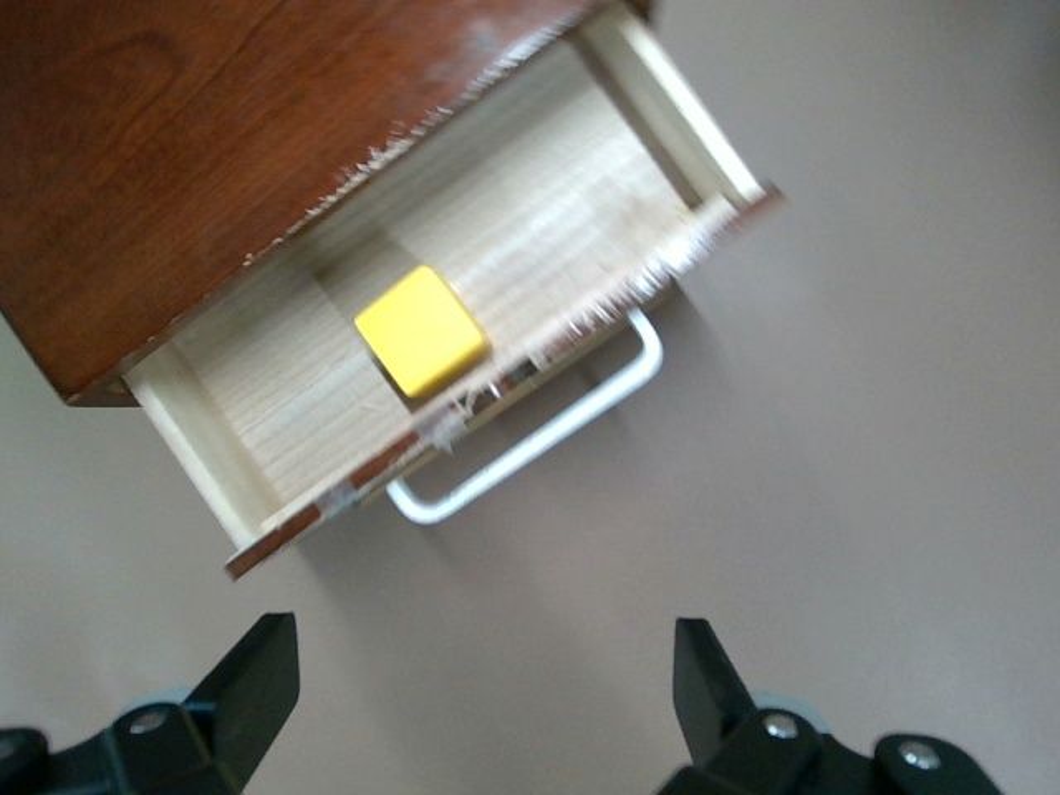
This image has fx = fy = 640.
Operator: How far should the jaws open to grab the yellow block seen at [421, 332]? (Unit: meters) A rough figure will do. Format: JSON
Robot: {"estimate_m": 0.05}
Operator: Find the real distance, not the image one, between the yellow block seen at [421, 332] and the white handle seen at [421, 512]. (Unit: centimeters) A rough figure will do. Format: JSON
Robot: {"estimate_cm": 10}
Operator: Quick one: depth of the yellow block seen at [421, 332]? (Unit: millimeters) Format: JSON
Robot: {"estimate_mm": 324}
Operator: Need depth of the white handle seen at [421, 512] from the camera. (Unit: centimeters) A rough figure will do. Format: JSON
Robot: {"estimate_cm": 34}
